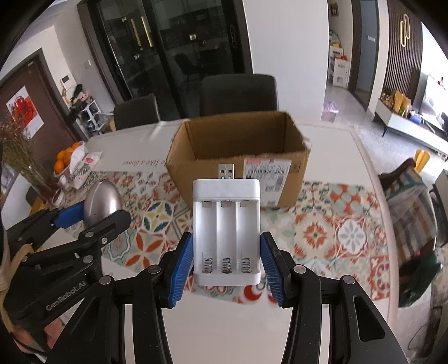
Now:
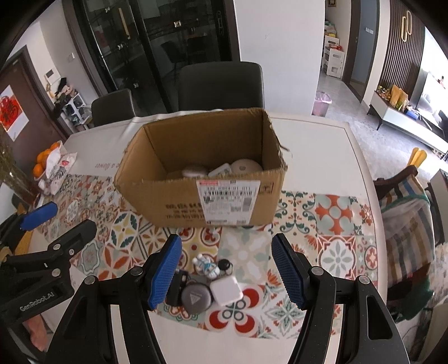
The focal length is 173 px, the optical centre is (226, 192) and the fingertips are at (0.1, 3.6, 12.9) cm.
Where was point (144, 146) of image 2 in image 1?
[185, 139]
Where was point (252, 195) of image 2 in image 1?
[284, 174]
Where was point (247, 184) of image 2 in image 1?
[282, 163]
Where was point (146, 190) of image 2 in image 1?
[198, 167]
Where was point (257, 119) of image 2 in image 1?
[281, 120]
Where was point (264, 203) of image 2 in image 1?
[292, 184]
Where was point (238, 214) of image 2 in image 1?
[270, 194]
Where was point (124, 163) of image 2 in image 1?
[172, 149]
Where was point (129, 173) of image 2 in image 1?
[179, 156]
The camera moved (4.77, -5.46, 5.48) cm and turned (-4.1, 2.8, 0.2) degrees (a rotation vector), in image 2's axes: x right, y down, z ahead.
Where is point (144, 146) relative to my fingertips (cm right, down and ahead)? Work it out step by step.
Match in image 1: (185, 139)
Lens distortion: too large to triangulate
Depth ≈ 30.0 cm
Right of the camera ≈ -15.9 cm
Down from the camera ≈ -9.1 cm
From the fingertips = (right, down, depth) - fingertips = (-15.9, -9.1, 30.0) - (0.1, 3.6, 12.9) = (-16.0, -12.7, 17.1) cm
Would the fingertips close on that exact spot? no
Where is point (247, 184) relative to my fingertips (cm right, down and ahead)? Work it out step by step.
Match in image 1: (282, 163)
Lens distortion: small
With the camera's turn undone = (282, 163) rotated by (4.1, -2.8, -0.2) degrees = (273, 150)
Disparity in y = 150 - 184 = -34 px
Pixels from centre = 150 - 192 = -42 px
Depth = (focal length * move down - pixels from centre * move ahead) / disparity = (173 * (-5.46) - (-42) * 5.48) / (-34) = (-944.58 - (-230.16)) / (-34) = -714.42 / (-34) = 21.0 cm
Right of the camera = (x - centre x) * depth / focal length = (247 - 226) * 21.0 / 173 = 2.5 cm
Down from the camera = (y - centre y) * depth / focal length = (184 - 192) * 21.0 / 173 = -1.0 cm
From the fingertips = (right, down, depth) - fingertips = (2.5, -1.0, 21.0) - (0.1, 3.6, 12.9) = (2.4, -4.6, 8.1) cm
Would the fingertips close on that exact spot? no
